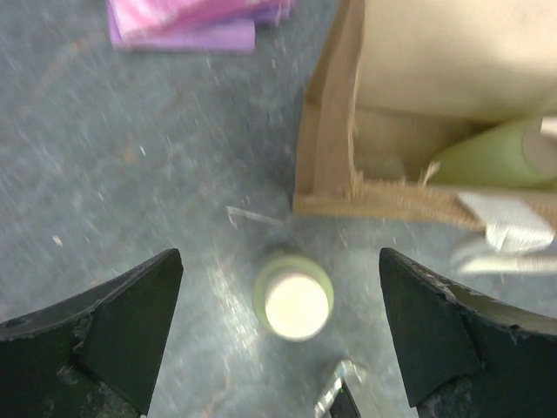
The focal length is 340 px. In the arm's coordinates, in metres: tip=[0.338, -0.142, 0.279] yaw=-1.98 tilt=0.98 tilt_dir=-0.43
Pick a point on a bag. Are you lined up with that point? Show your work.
Bag: at (414, 76)
Spot straight below the gripper: (273, 245)
Error right in the image ≈ 0.126 m
Error up in the image ≈ 0.152 m
Image right, in the arm's axes = (cos(yaw), sin(yaw)) = (cos(-1.98), sin(-1.98)) = (-0.398, -0.917)
Image up, in the arm's axes = (-sin(yaw), cos(yaw)) = (0.917, -0.398)
Move = error right × image right + error up × image up = 0.126 × (-0.398, -0.917) + 0.152 × (0.917, -0.398) = (0.089, -0.176) m
Goal = tip + move = (0.338, -0.142) + (0.089, -0.176) = (0.427, -0.318) m
Length of the move = √(0.089² + (-0.176)²) = 0.197 m
Lined up (within 0.02 m)? 0.197 ≥ 0.02, so no
